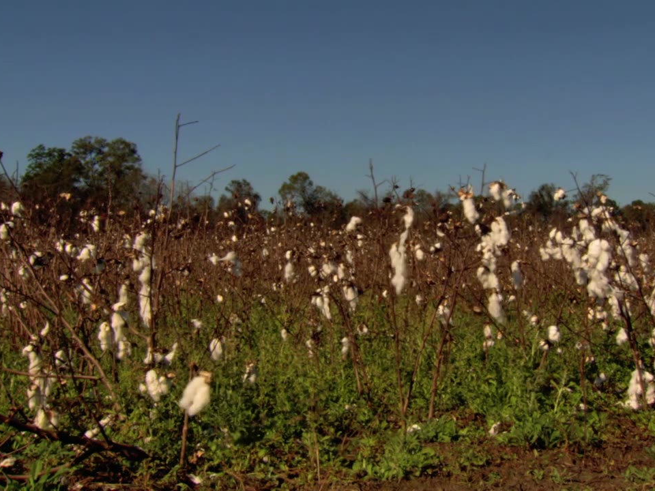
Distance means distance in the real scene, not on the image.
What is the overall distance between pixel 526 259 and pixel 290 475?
418 cm

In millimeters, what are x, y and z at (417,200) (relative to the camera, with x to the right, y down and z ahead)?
(589, -290, 3850)

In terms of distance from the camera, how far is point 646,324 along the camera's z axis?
4484 millimetres

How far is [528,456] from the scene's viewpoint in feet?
10.2

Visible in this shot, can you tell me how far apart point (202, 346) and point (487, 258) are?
7.83ft

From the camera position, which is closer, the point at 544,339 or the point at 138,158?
the point at 544,339

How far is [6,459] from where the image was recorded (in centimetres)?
301

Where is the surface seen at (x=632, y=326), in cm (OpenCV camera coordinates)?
(242, 64, 462)

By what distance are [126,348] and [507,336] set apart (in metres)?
2.74

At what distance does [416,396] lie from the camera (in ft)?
12.8

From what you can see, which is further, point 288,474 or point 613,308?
point 613,308

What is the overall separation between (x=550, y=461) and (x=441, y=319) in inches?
71.5

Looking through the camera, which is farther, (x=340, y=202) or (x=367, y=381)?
(x=340, y=202)

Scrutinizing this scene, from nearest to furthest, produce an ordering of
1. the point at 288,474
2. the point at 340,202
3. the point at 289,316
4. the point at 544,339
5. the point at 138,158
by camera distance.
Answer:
1. the point at 288,474
2. the point at 544,339
3. the point at 289,316
4. the point at 340,202
5. the point at 138,158

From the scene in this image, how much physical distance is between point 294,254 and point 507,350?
5.67 feet

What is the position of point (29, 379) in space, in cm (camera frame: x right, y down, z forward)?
(-178, 80, 364)

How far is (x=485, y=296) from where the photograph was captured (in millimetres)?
5920

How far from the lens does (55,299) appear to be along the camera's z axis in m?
3.68

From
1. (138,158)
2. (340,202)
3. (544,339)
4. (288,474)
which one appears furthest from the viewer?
(138,158)

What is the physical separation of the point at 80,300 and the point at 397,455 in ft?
7.52

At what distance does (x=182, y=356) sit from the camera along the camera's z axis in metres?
4.29

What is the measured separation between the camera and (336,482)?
288cm

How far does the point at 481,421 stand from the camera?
3583 mm
